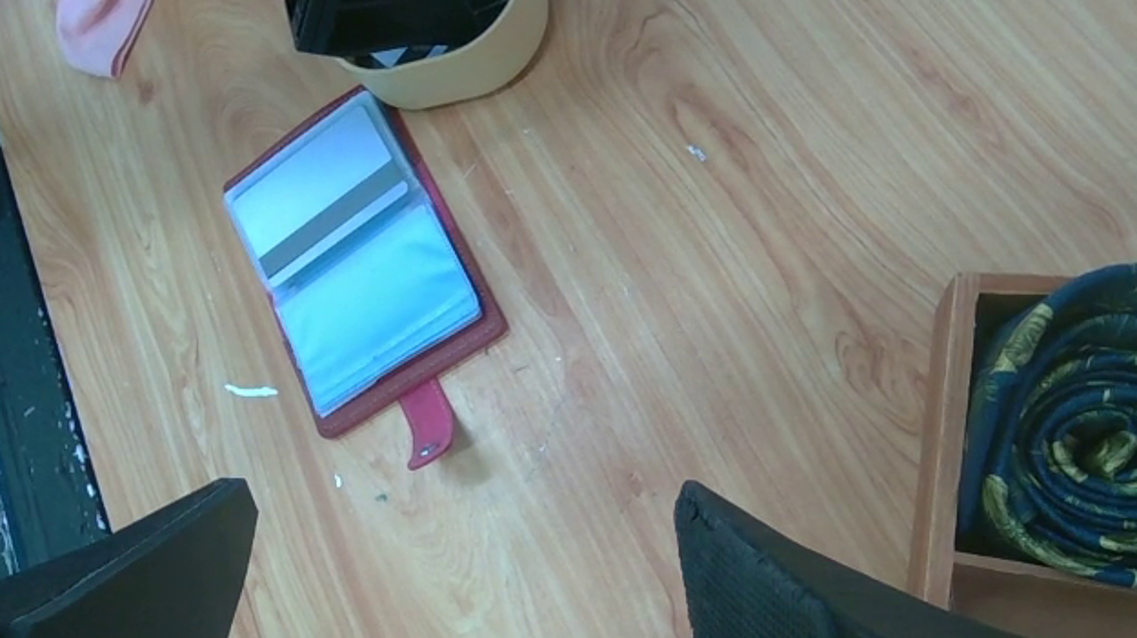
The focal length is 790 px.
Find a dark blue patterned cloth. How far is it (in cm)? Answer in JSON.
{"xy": [1112, 482], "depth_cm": 22.8}
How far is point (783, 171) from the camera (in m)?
0.319
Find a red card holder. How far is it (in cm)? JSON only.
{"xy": [410, 384], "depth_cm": 36.3}
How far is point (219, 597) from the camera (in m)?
0.133
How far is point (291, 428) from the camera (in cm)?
38.8
